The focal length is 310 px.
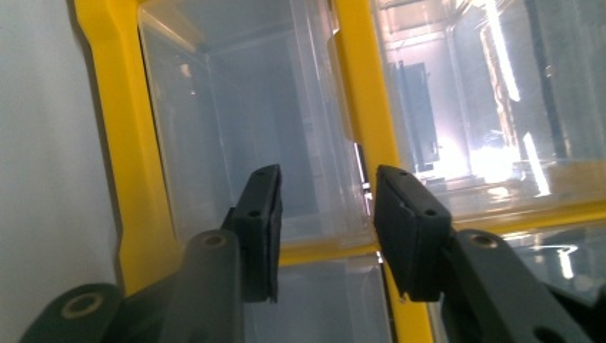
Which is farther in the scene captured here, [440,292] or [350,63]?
[350,63]

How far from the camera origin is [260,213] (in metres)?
0.075

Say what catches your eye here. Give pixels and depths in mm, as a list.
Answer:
- yellow bar [362,107]: 113 mm

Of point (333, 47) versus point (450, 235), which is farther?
point (333, 47)

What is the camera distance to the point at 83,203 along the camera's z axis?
0.389 ft

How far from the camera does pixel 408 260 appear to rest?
76 mm

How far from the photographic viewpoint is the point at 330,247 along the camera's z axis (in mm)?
118

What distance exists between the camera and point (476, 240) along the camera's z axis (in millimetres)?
69

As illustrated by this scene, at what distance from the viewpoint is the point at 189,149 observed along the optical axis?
13.5cm

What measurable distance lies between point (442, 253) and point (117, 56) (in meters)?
0.137

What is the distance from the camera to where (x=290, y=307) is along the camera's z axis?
12.6 centimetres

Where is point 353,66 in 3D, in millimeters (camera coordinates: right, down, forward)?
(19, -38, 113)

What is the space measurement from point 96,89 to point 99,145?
26mm

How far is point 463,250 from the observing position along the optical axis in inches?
2.54

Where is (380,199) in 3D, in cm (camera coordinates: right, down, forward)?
(2.3, 0.8, 9.0)

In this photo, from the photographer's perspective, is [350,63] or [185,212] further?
[185,212]

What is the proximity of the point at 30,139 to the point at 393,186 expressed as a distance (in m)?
0.119

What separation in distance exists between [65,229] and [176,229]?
0.039 metres
